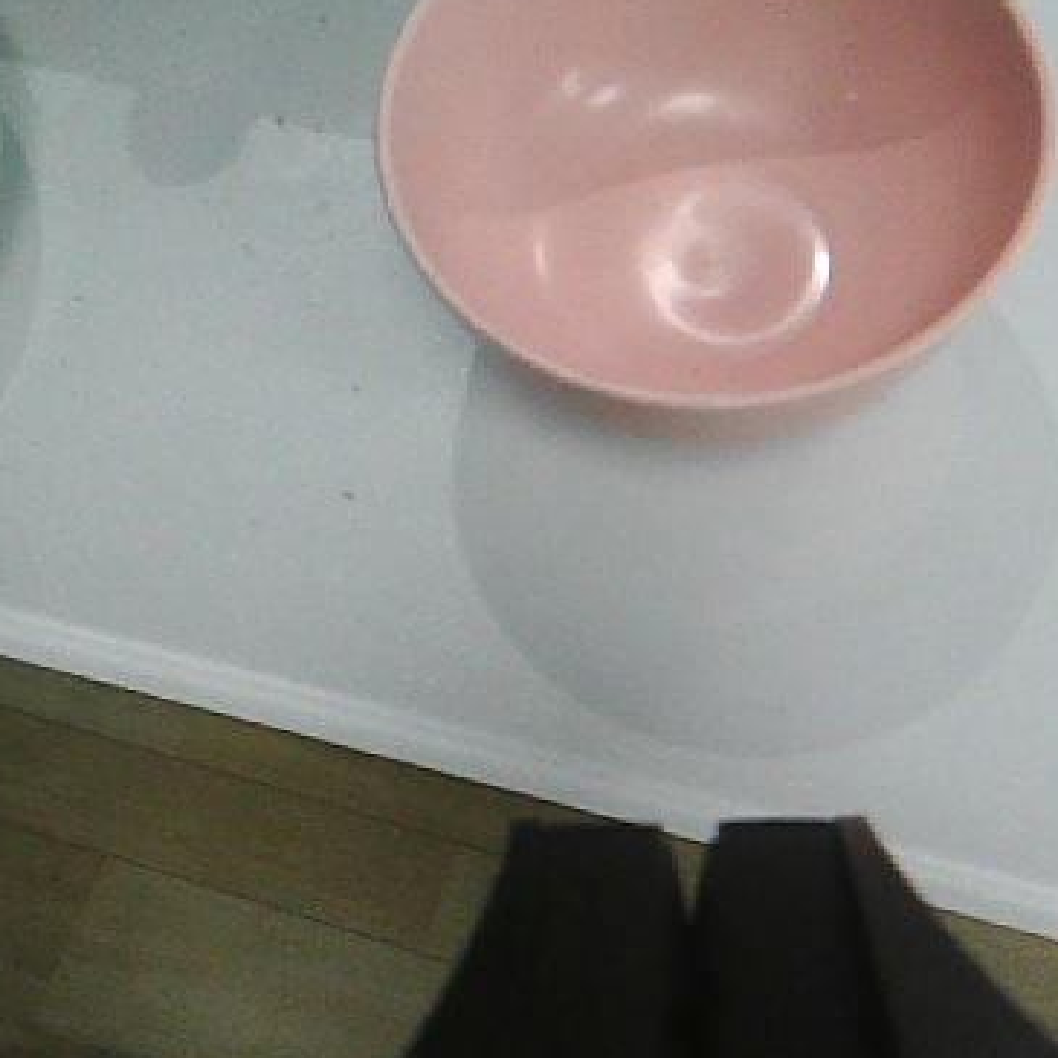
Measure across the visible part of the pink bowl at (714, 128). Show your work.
Physical size: about 13.1 cm
Edge pixels: (381, 149), (1047, 149)
Apparent size = 1047 - 381 = 666 px
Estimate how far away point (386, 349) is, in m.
0.334
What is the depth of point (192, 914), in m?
1.058
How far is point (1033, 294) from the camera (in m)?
0.334
